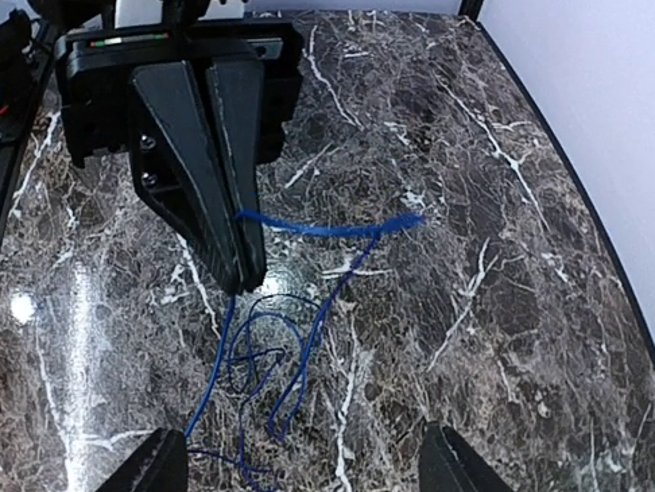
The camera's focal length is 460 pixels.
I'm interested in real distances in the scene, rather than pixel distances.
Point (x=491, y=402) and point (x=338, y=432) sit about 14 cm from each other.
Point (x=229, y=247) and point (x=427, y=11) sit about 81 cm from each other.
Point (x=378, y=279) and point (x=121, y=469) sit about 39 cm from each other.
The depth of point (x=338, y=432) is 37 cm.
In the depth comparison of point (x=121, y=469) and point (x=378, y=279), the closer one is point (x=121, y=469).
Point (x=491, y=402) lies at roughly 40 cm from the camera.
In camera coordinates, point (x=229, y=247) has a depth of 14 cm.
